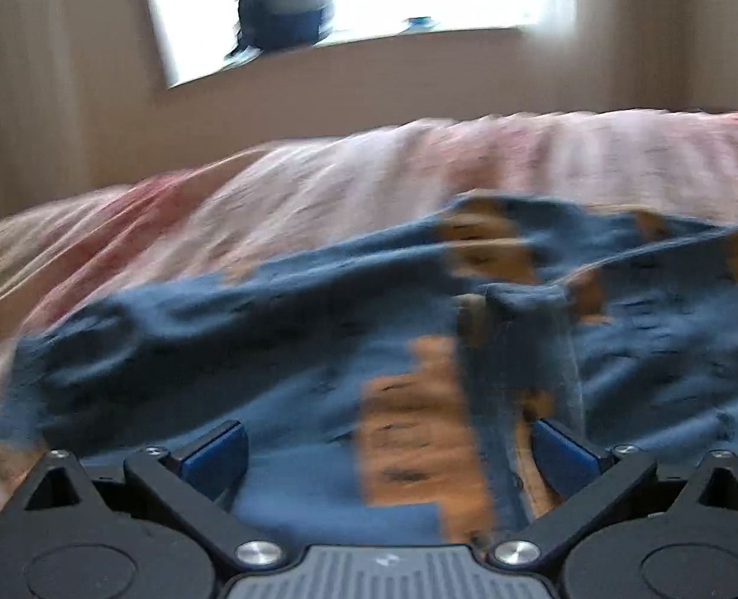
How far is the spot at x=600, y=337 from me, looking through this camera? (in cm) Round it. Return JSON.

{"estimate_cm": 17}

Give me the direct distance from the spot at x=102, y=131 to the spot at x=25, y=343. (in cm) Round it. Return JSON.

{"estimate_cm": 168}

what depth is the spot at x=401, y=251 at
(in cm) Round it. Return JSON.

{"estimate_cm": 22}

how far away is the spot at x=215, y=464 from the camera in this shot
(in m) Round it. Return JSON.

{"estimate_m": 0.11}

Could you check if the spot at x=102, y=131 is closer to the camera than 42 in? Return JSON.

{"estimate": false}

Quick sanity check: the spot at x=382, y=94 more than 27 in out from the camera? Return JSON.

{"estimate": true}

